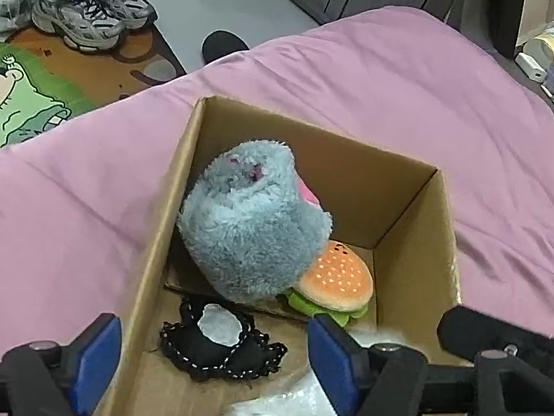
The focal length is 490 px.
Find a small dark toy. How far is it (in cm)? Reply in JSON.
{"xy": [215, 339], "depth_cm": 26.0}
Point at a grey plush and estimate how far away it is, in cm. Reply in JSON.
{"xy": [248, 229], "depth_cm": 23.0}
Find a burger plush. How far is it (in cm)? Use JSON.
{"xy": [337, 286], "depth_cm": 27.3}
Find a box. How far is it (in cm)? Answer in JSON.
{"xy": [388, 205], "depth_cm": 29.9}
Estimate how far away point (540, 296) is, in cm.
34.1
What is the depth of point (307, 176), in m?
0.294
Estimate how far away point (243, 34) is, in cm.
123.8
